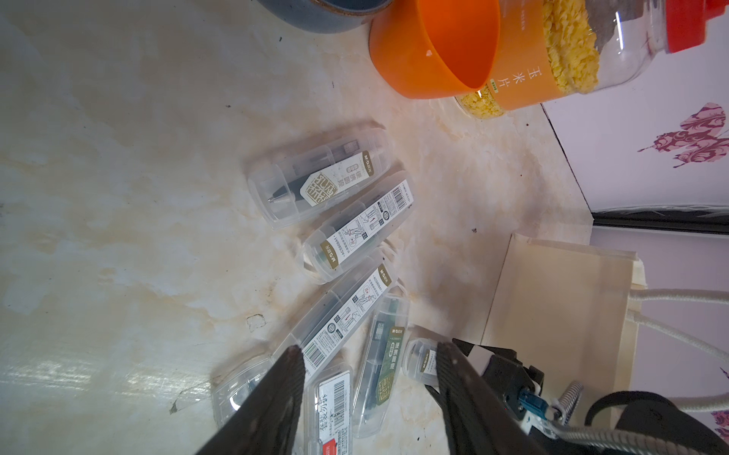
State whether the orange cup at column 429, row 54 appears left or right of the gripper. right
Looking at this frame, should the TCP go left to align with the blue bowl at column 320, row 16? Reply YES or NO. YES
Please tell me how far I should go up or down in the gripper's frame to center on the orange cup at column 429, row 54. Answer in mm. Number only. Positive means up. 105
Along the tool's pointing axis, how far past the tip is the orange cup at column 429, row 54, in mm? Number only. 163
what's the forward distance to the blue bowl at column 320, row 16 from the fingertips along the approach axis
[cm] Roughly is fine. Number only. 13
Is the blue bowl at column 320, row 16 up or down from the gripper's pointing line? up
